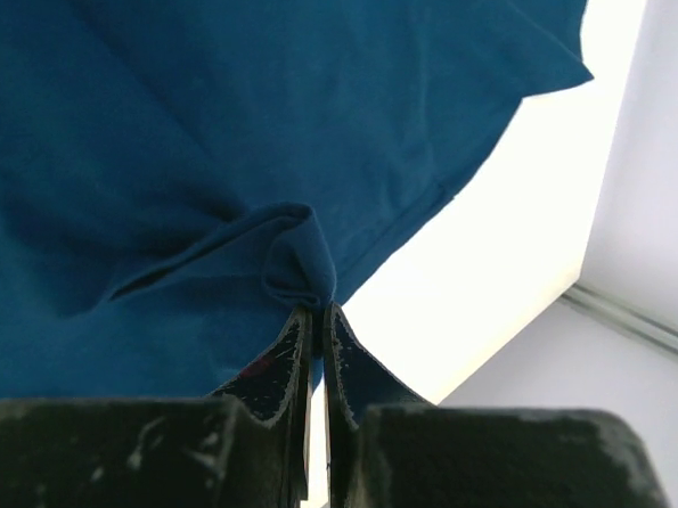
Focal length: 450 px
how much further back is point x=610, y=193 compared to point x=666, y=93
Answer in cm.
Answer: 9.7 cm.
Checking: how far is point x=198, y=330 from my camera right now? Answer in cm.
Answer: 21.5 cm.
Find the distance between point x=539, y=48 and the camera. Answer in cm.
Answer: 31.1 cm.
